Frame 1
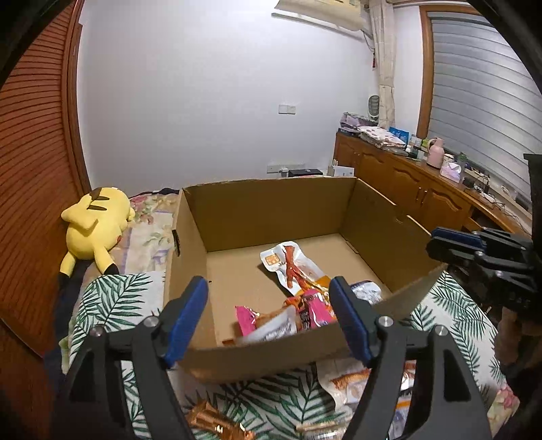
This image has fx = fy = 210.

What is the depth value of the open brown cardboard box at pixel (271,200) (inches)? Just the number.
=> 13.2
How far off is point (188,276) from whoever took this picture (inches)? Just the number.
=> 8.0
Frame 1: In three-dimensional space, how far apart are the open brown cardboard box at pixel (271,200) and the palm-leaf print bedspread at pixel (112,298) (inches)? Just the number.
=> 12.2
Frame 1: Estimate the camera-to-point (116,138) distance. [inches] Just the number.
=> 53.4
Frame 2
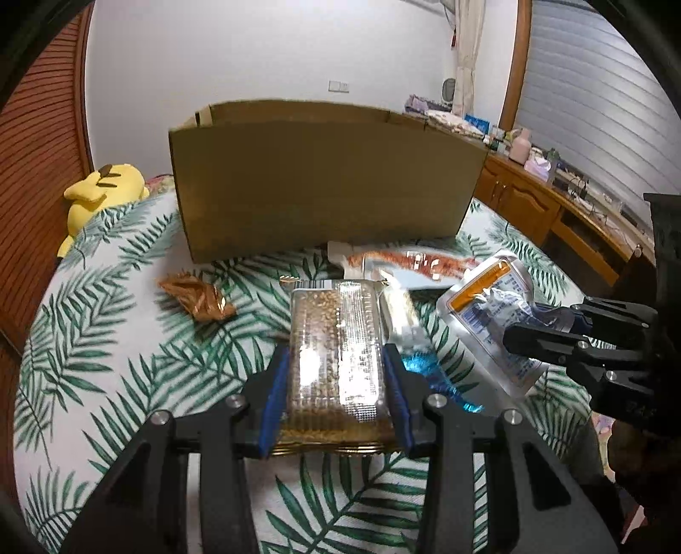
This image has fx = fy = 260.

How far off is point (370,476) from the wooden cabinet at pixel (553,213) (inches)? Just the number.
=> 56.9
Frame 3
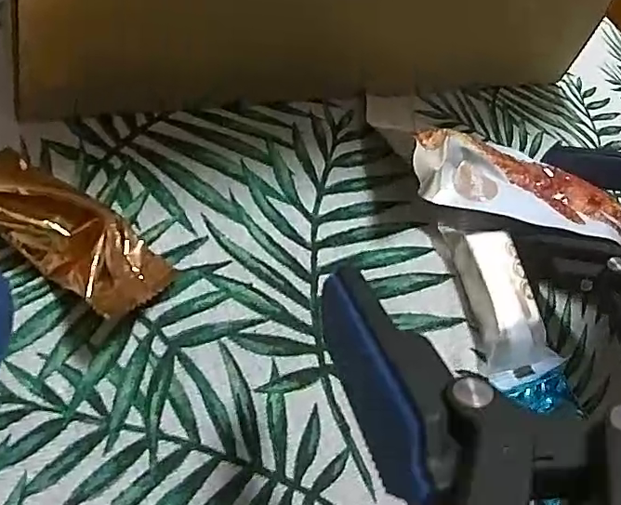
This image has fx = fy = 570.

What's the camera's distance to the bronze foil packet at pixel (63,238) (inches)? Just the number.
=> 5.7
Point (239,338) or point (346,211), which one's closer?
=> point (239,338)
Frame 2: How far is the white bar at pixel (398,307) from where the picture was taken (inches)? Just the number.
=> 7.5
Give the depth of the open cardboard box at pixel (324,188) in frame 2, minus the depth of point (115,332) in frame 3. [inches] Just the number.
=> 2.2
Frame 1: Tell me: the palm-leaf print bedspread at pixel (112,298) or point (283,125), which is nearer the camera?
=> palm-leaf print bedspread at pixel (112,298)
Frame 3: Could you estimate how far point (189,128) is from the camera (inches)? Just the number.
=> 8.0
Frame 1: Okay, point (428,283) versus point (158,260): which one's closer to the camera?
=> point (428,283)
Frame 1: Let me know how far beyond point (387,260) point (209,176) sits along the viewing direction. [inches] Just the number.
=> 63.0
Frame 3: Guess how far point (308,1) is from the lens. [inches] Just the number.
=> 7.1
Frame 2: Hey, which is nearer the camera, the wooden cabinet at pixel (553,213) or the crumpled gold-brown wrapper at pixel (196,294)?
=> crumpled gold-brown wrapper
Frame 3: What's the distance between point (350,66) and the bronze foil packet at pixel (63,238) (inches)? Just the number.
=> 5.4
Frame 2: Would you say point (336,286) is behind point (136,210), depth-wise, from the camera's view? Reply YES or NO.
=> NO
